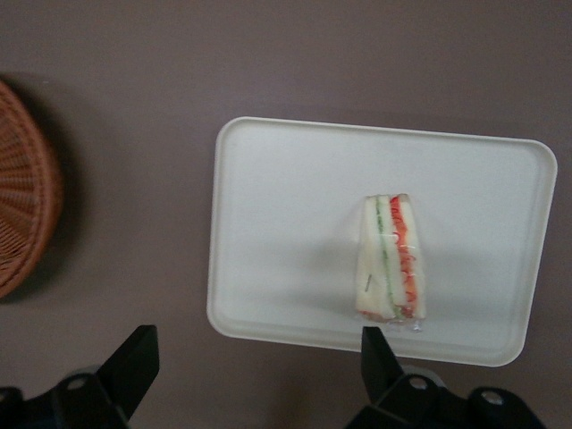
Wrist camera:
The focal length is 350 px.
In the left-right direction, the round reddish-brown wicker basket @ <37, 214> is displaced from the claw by 10 inches left.
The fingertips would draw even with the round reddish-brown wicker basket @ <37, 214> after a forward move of 9 inches.
